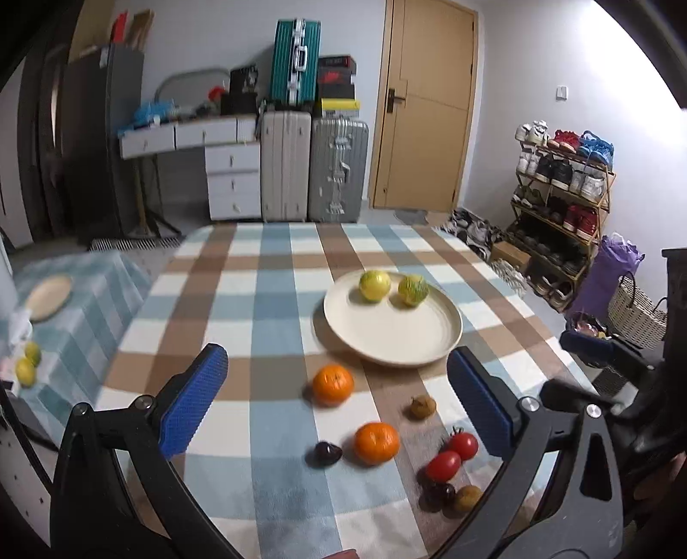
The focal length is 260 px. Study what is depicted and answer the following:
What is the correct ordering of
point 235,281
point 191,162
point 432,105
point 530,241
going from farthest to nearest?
point 432,105 → point 191,162 → point 530,241 → point 235,281

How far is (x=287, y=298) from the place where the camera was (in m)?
0.39

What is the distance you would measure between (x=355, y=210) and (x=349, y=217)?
0.07 meters

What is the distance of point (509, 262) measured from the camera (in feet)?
5.00

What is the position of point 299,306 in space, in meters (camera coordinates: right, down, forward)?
(-0.053, 0.052, 0.376)

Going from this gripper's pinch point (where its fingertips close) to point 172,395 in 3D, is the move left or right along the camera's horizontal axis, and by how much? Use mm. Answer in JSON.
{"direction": "left", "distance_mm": 53}

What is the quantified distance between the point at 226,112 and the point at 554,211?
2.29 m

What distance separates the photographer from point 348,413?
0.23 metres

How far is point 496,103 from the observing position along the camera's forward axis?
2.03 m

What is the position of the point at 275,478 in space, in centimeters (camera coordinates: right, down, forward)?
(-5.1, 17.5, 16.8)

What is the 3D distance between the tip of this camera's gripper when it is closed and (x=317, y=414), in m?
0.15

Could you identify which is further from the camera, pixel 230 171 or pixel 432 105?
pixel 432 105

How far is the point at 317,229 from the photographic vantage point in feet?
2.05

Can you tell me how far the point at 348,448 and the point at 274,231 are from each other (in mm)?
492

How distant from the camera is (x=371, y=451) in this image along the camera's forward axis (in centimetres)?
17.2

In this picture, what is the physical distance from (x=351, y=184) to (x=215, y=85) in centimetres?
147.7

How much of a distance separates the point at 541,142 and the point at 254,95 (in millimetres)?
2001

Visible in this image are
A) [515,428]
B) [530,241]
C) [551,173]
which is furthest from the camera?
[530,241]

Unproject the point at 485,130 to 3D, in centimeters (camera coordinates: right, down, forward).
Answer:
(165.6, -156.0, 230.6)

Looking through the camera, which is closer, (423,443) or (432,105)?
(423,443)

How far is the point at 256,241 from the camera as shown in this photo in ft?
1.80

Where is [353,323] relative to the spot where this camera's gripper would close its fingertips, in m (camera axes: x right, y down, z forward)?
(0.022, 0.036, 0.219)

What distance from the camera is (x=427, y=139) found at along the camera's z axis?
242.9 centimetres

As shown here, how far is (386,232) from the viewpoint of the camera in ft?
2.16

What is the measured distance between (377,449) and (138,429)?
0.18 metres

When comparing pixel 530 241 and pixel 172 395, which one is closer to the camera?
pixel 172 395

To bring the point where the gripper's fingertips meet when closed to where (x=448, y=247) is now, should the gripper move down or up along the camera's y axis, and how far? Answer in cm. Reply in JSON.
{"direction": "up", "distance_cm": 9.2}
